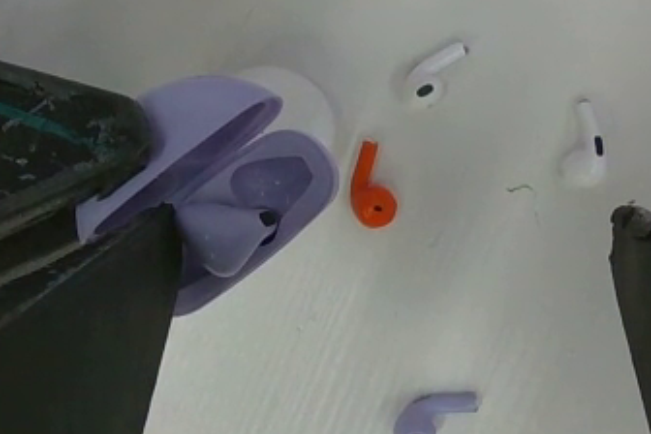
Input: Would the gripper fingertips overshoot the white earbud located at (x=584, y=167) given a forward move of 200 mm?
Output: Yes.
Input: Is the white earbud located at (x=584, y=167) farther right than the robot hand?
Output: Yes.
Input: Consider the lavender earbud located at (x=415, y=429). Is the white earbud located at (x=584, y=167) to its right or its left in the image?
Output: right
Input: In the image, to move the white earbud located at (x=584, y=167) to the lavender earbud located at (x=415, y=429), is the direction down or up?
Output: down
